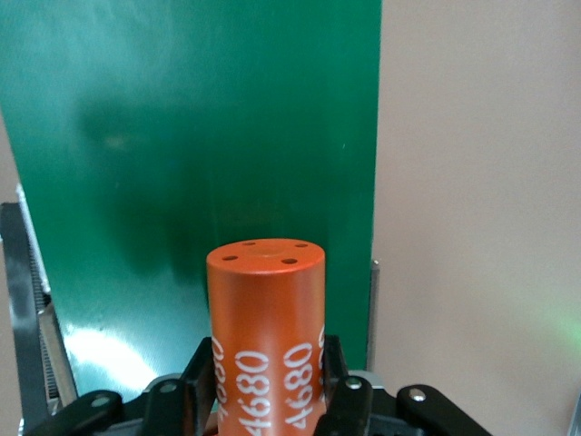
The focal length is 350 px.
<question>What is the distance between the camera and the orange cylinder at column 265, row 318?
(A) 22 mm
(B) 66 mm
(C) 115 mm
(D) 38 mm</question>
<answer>(C)</answer>
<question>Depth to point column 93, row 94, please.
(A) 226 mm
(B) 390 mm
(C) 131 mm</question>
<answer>(C)</answer>
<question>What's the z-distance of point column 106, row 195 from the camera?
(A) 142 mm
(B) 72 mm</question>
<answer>(A)</answer>
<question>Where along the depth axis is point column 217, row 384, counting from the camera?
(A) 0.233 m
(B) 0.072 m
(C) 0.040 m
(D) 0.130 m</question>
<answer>(D)</answer>
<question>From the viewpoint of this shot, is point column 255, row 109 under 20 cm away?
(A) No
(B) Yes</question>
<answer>(B)</answer>
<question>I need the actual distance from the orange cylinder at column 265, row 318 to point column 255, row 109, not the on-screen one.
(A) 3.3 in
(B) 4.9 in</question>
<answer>(A)</answer>
